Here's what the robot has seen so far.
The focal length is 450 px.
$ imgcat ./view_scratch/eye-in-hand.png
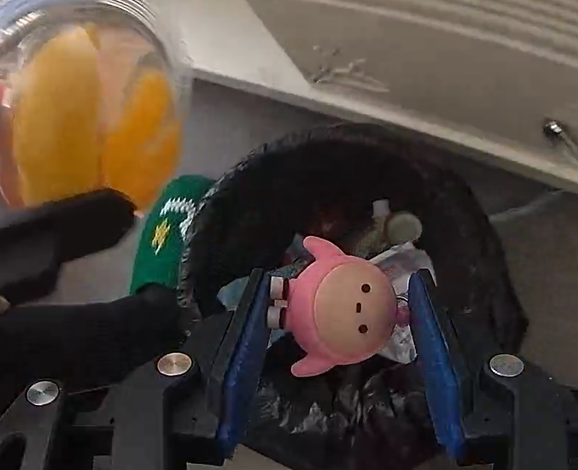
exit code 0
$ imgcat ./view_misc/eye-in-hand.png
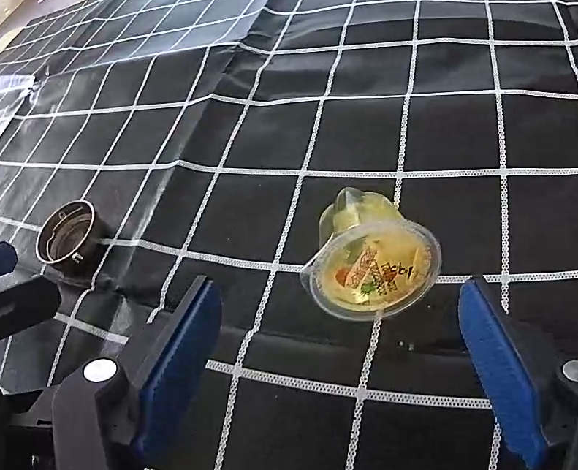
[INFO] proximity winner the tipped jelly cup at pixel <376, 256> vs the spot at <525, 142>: the tipped jelly cup at pixel <376, 256>
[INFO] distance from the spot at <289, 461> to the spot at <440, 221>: 11.3 centimetres
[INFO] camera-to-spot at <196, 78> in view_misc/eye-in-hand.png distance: 28.6 centimetres
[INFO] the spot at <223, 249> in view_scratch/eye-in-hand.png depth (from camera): 39.6 centimetres
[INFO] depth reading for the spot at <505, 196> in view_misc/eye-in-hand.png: 17.5 centimetres
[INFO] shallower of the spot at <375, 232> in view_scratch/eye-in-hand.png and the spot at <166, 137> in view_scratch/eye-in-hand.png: the spot at <166, 137> in view_scratch/eye-in-hand.png
